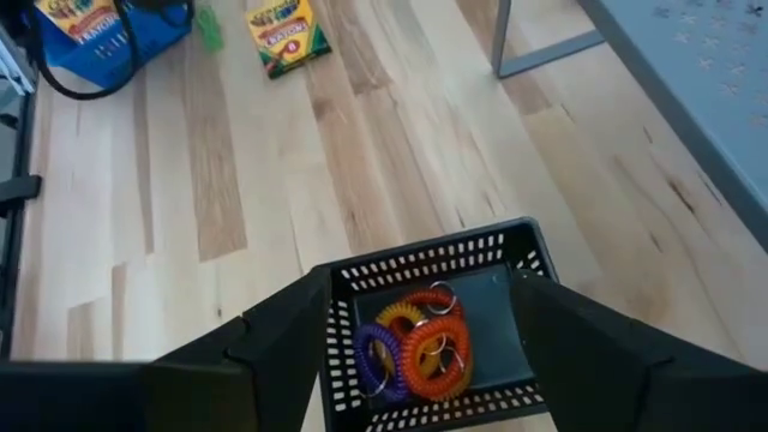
lateral move to align with the black bin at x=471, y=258: Right by 5.2 cm.
end effector line-up move for the yellow crayon box at x=289, y=36: Left by 11.3 cm / up by 9.1 cm.
the yellow crayon box at x=289, y=36 axial distance ahead of gripper: 36.2 cm.
the black bin approach depth from fingertips: 16.1 cm.
